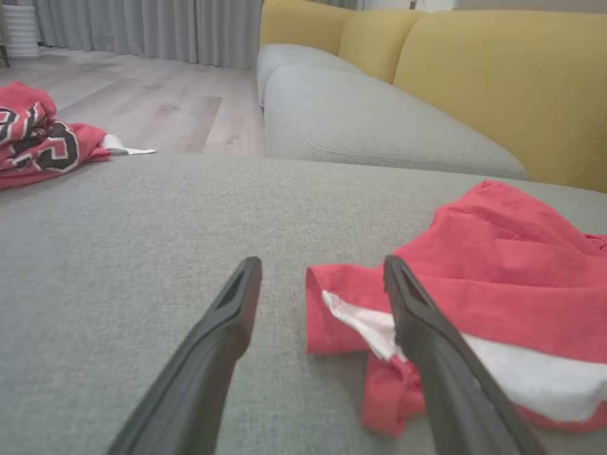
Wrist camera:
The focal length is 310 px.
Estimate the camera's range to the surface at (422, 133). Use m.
0.677
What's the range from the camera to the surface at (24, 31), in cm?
237.1
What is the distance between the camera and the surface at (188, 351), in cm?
6.9
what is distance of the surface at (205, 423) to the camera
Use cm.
6.1
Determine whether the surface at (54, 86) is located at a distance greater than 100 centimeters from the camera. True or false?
True
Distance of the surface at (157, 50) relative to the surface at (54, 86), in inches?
64.0
